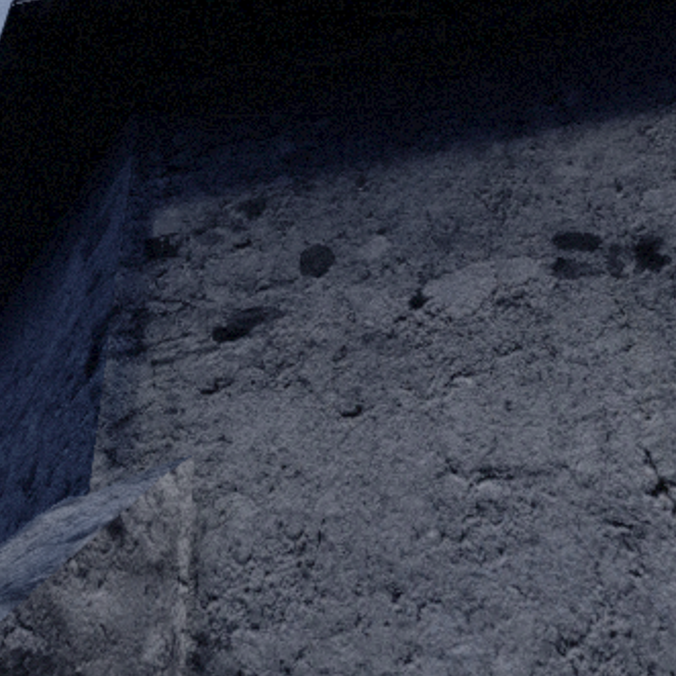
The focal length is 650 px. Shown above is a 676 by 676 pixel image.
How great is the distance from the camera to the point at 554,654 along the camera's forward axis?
6.11 ft

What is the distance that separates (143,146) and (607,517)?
2728 millimetres

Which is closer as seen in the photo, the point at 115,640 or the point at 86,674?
the point at 86,674

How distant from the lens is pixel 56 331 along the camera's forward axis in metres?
3.50

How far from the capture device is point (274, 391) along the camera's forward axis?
8.19 feet

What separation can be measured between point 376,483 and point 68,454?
1.38m

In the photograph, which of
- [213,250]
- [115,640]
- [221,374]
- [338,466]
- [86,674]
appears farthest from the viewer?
[213,250]

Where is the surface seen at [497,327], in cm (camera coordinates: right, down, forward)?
(58, -2, 249)

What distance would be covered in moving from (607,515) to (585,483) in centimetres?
12

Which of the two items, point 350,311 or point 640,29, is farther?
point 640,29

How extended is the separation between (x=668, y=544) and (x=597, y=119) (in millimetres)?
1812

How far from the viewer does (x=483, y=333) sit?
8.17 feet

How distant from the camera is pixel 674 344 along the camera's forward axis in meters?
2.35

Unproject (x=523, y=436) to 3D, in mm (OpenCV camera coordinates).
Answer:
(625, 345, 2246)

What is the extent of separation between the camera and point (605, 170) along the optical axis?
2.81m

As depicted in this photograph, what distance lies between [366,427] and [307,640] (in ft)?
2.50

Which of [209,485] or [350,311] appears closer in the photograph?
[209,485]

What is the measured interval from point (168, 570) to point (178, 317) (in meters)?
1.14

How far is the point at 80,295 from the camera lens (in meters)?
3.33

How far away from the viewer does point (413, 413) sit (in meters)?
2.36

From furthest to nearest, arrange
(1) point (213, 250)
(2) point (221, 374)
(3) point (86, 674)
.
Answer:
(1) point (213, 250), (2) point (221, 374), (3) point (86, 674)

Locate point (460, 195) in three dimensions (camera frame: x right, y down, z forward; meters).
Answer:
(0.50, -0.57, 2.87)

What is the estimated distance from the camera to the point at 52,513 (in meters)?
2.32
